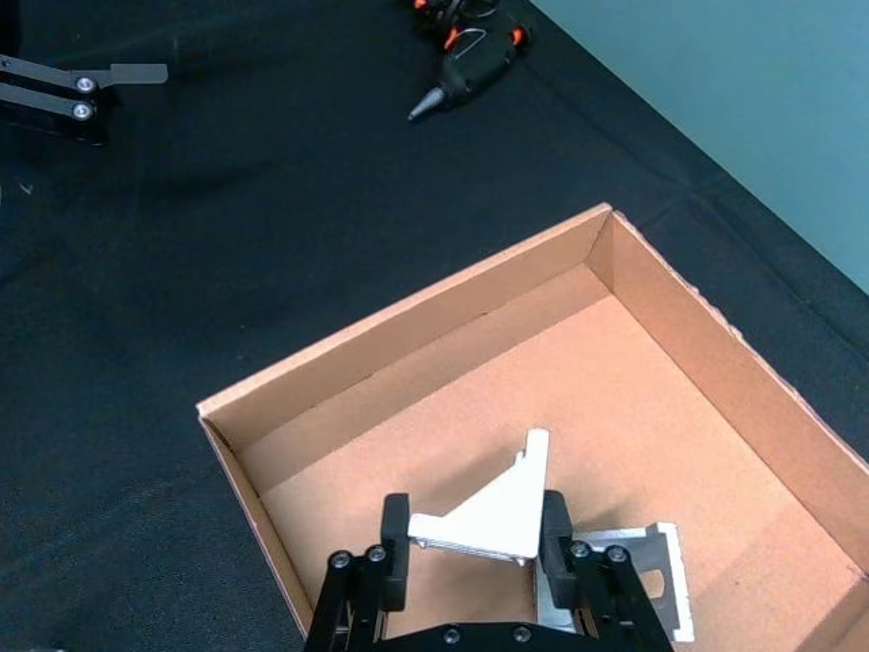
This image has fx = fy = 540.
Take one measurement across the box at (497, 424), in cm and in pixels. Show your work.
Actual size ~ 23.9 cm
Edge pixels: (201, 418), (829, 431)
Size in the image = sqrt((829 - 201)**2 + (431 - 418)**2) = 628 px
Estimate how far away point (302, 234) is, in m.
0.277
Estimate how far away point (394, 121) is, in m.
0.325
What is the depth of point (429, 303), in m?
0.222
